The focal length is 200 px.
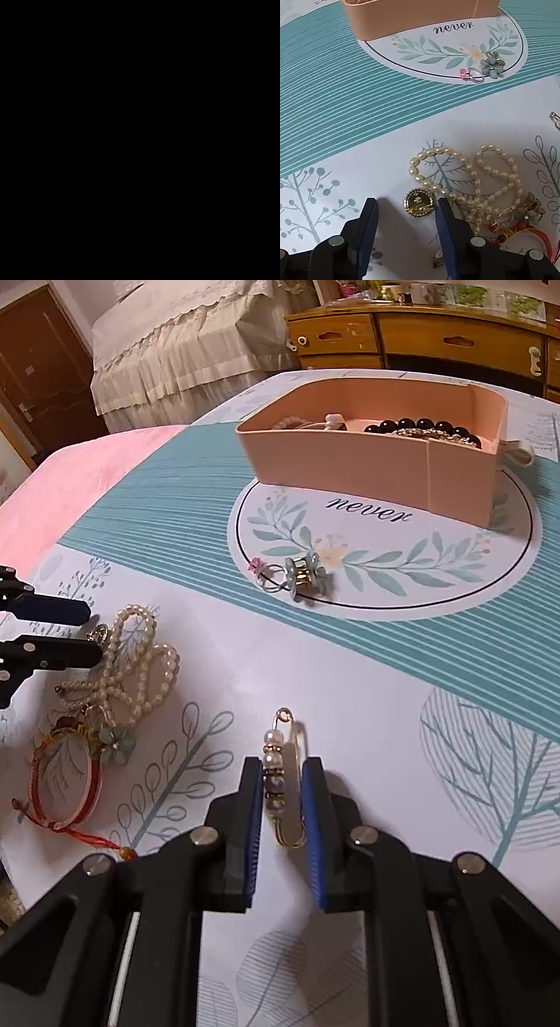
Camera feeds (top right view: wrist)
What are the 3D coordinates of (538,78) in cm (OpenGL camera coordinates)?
(12.5, 6.6, -17.5)

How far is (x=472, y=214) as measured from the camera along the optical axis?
0.125 metres

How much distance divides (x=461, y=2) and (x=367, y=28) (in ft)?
0.346

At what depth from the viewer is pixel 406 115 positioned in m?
0.151

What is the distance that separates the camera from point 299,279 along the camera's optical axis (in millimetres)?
55

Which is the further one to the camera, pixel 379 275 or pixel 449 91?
pixel 449 91

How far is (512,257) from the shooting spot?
68 millimetres

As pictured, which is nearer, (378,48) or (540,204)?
(540,204)

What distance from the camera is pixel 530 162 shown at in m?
0.141

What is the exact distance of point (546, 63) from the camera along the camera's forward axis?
0.186 metres

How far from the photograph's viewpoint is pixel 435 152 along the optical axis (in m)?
0.139

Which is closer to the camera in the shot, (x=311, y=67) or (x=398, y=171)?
(x=398, y=171)

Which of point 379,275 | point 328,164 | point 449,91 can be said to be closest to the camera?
point 379,275

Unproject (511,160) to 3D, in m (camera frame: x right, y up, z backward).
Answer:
(0.070, -0.015, -0.140)

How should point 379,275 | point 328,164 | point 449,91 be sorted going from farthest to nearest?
point 449,91
point 328,164
point 379,275

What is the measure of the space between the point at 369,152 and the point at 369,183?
0.023m

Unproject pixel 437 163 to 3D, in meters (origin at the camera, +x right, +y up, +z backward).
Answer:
(0.012, -0.017, -0.138)

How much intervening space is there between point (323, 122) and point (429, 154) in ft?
0.288

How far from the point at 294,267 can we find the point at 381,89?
0.140 m

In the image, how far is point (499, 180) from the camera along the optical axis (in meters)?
0.135

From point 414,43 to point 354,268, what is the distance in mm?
190

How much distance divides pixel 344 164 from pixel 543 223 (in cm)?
16.1

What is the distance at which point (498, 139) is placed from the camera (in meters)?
0.147
